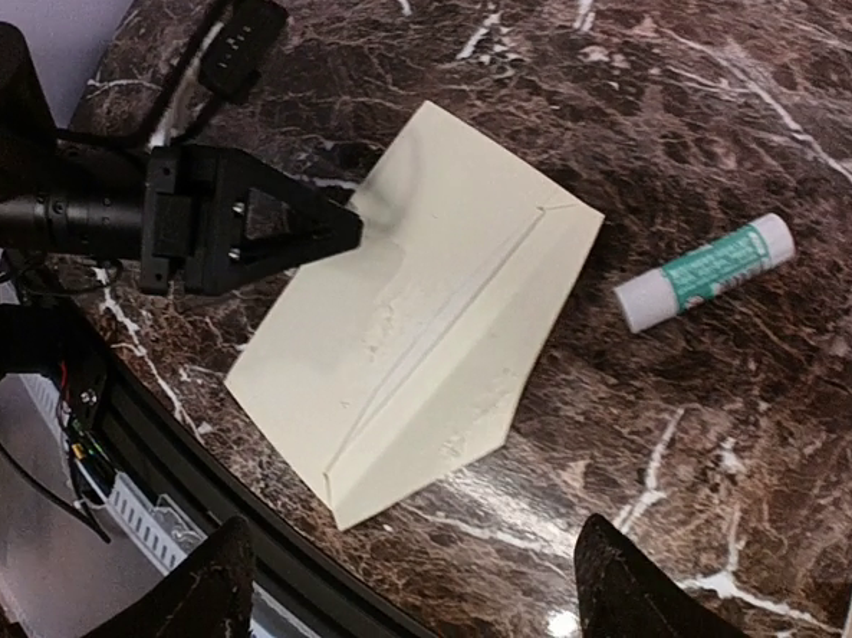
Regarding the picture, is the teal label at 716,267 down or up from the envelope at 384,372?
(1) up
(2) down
(1)
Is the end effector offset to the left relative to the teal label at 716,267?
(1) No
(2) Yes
(2)
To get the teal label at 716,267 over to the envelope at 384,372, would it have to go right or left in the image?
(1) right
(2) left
(2)
